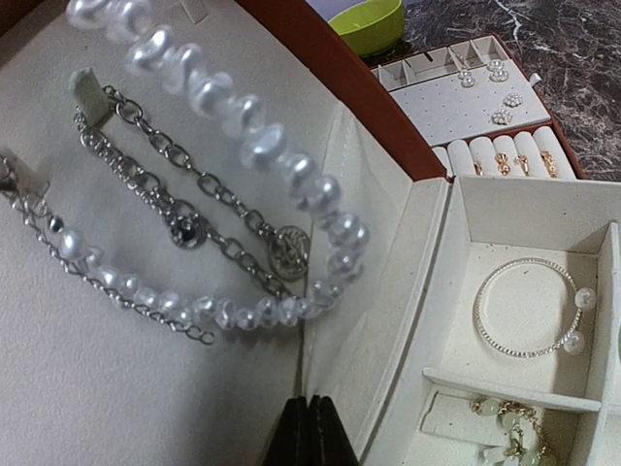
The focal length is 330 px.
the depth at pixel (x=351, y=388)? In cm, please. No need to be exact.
11
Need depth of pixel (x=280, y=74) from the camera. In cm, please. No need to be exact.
11
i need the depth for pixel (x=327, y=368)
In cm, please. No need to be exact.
10
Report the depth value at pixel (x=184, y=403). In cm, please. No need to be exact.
8
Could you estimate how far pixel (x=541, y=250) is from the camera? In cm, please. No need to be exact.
15
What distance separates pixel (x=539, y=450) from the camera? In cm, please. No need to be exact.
10
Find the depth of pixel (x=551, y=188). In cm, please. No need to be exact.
12
